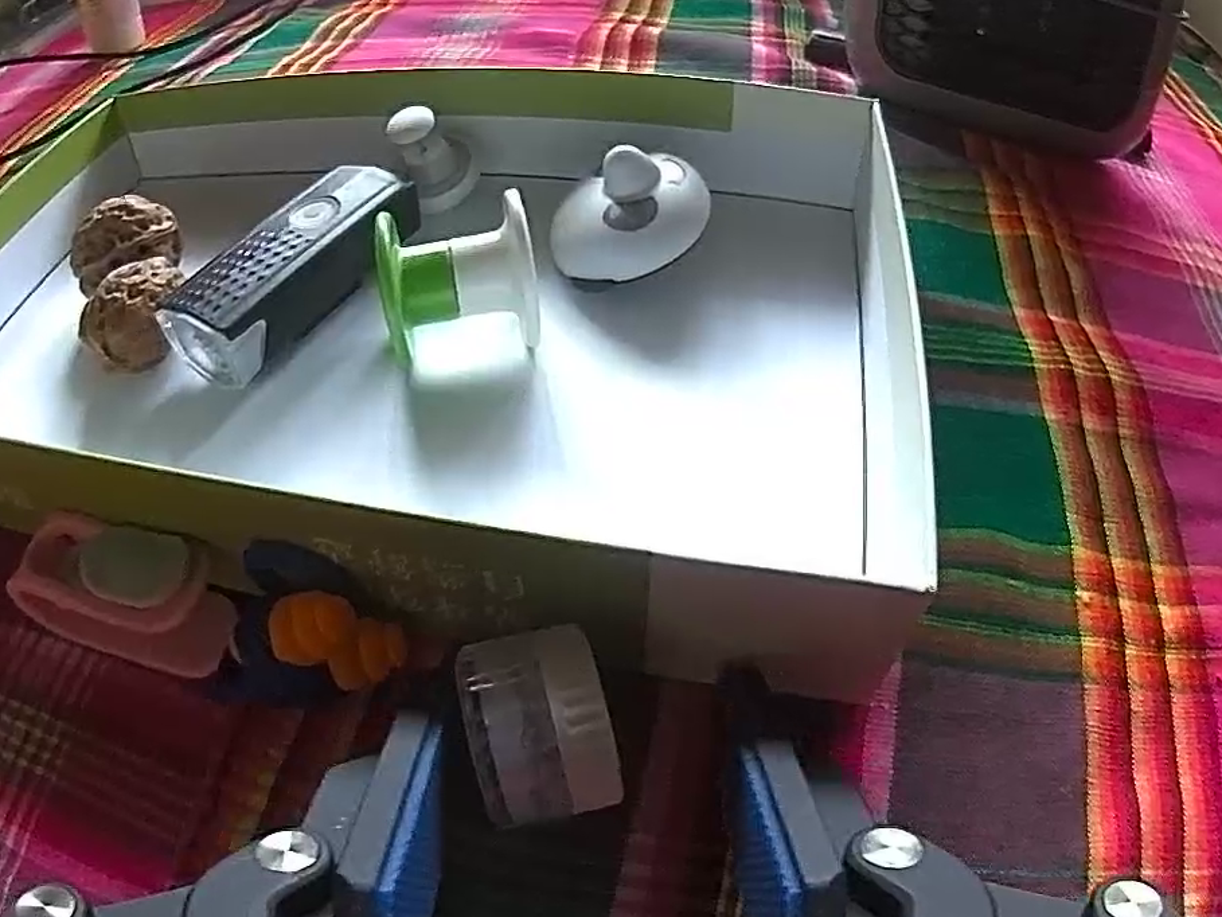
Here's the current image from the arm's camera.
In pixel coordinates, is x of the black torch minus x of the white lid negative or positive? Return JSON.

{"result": "negative"}

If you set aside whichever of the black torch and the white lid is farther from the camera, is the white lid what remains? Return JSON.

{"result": "yes"}

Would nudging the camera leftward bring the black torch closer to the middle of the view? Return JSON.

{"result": "yes"}

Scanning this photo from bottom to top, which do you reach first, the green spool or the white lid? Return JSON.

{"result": "the white lid"}

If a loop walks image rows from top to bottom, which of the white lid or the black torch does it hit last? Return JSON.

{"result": "the white lid"}

